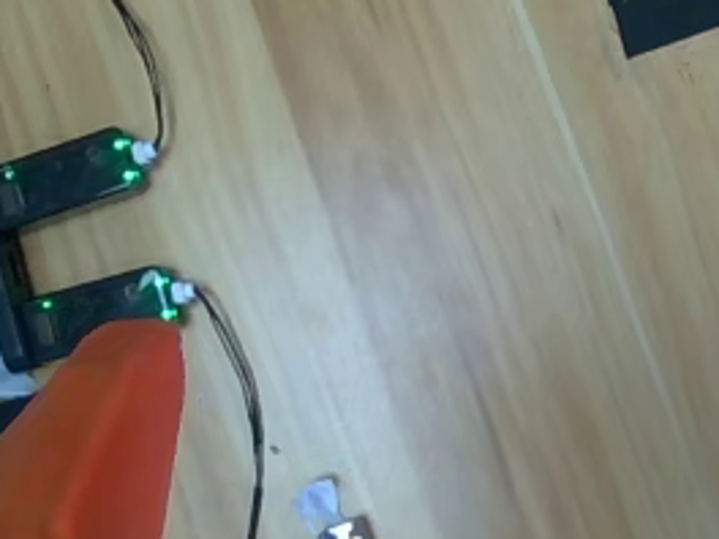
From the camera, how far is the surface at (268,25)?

Roughly 39.4cm.

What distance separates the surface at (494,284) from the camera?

Roughly 37.5cm.

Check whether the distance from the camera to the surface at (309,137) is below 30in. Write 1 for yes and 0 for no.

1

